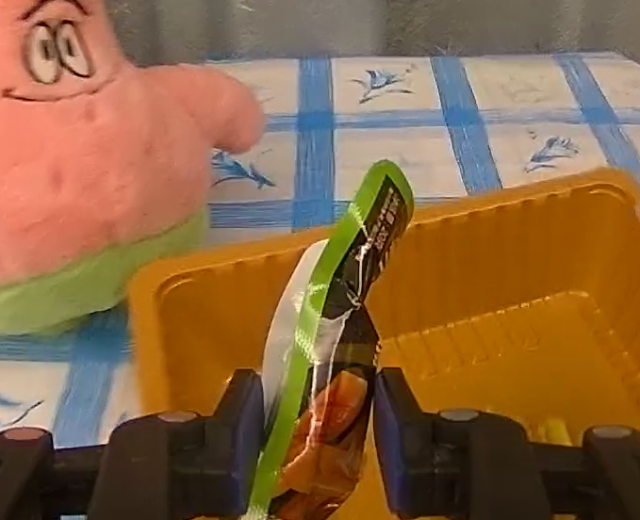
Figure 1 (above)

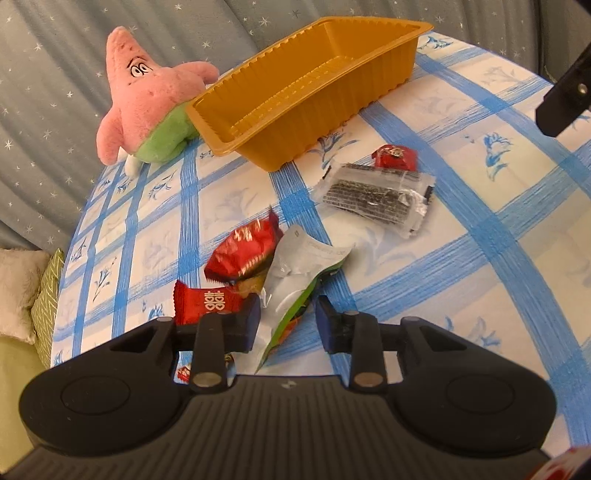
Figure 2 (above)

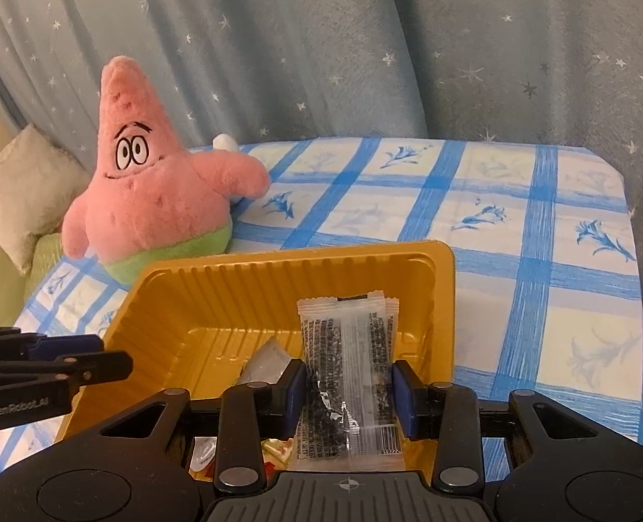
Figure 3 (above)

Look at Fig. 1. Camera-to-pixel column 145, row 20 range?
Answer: Roughly 69.0 cm.
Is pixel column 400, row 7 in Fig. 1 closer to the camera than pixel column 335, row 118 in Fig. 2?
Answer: No.
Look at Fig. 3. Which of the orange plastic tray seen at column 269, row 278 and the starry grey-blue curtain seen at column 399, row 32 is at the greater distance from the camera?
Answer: The starry grey-blue curtain.
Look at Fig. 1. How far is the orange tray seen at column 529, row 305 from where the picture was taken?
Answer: Roughly 39.0 cm.
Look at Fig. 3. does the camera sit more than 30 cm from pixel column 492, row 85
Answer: Yes.
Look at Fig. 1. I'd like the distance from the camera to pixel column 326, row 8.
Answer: Roughly 58.1 cm.
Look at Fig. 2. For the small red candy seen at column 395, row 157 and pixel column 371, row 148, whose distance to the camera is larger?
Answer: Pixel column 371, row 148.
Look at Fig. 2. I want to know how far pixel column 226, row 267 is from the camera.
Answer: Roughly 18.0 cm.
